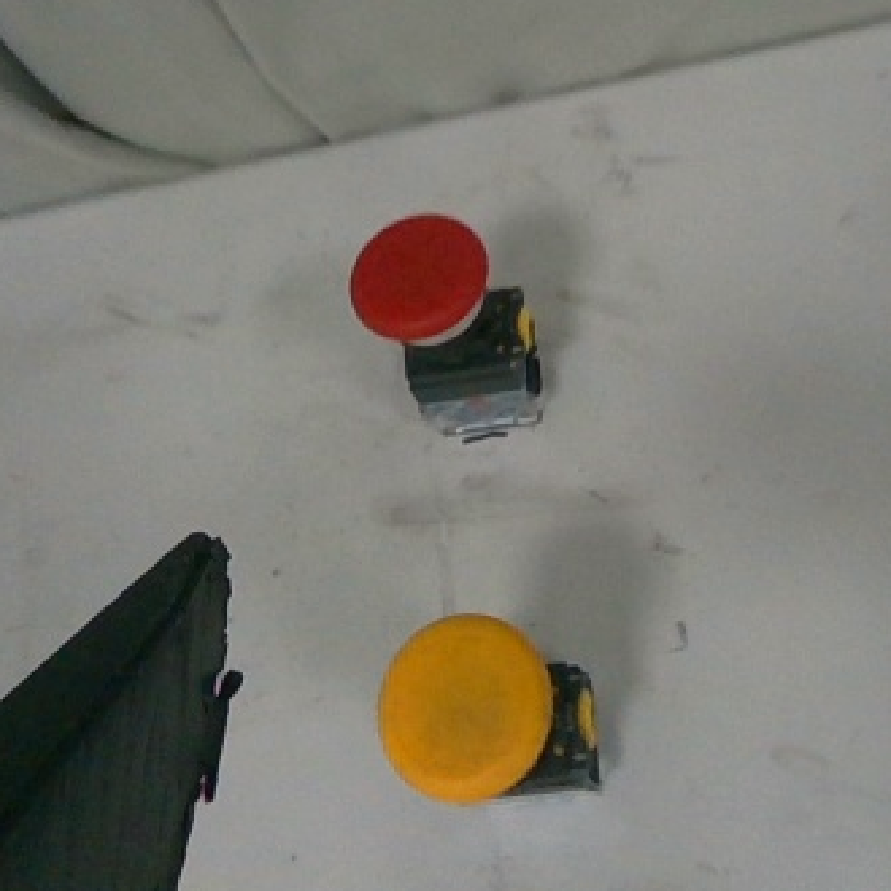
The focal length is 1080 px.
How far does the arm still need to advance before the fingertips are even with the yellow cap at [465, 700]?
Roughly 3.1 in
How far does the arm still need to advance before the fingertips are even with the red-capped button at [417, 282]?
Roughly 6.8 in
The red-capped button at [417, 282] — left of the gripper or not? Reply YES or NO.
YES
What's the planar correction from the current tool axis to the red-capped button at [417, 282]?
1.6 in left and 2.7 in down
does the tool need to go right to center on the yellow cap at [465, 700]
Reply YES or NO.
NO
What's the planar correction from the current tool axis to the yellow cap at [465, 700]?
0.9 in left and 4.7 in down
